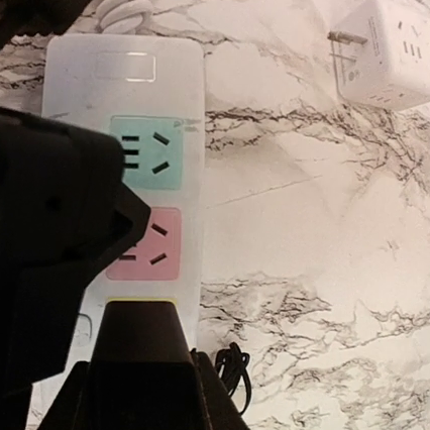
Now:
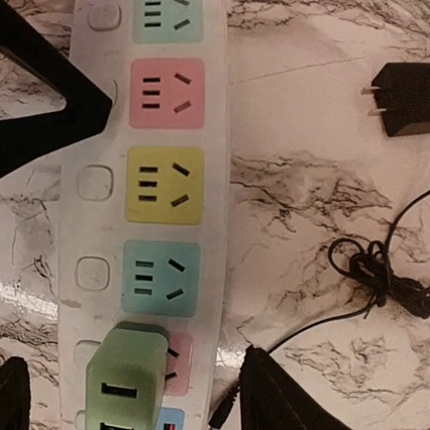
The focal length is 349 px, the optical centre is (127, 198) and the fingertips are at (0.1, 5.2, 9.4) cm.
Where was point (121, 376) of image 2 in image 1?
out of view
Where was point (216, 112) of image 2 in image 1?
[190, 261]
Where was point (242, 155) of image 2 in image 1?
[204, 280]
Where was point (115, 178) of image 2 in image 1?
[93, 326]
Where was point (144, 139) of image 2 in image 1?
[121, 290]
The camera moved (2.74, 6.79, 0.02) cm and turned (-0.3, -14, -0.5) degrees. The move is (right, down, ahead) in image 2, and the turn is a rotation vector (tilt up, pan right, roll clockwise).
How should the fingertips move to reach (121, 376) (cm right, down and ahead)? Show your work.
Match in image 1: out of view, so can't triangulate
Depth by eye ≈ 11.0 cm
Right of the camera ≈ -0.2 cm
Down from the camera ≈ 6.1 cm
Offset = (right, down, depth) − fingertips = (-0.2, 6.1, 11.0) − (0.1, 5.2, 9.4) = (-0.3, 0.9, 1.6) cm
Would closing now pinch that exact spot? maybe
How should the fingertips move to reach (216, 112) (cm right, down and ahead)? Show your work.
Match in image 1: (190, 261)
Lens distortion: small
Corrected for the turn = (190, 261) rotated by (0.3, 14, 0.5) degrees = (283, 265)
Shift in y = 265 − 112 = 153 px
Pixels from centre = 265 − 198 = 67 px
Depth = (focal length × move down − pixels from centre × move ahead) ÷ shift = (349 × 6.79 − 67 × 0.02) ÷ 153 = (2369.71 − 1.34) ÷ 153 = 2368.37 ÷ 153 = 15.5 cm
Right of the camera ≈ 4.1 cm
Down from the camera ≈ -4.0 cm
Offset = (right, down, depth) − fingertips = (4.1, -4.0, 15.5) − (0.1, 5.2, 9.4) = (4.0, -9.2, 6.1) cm
Would closing now pinch that exact spot? no
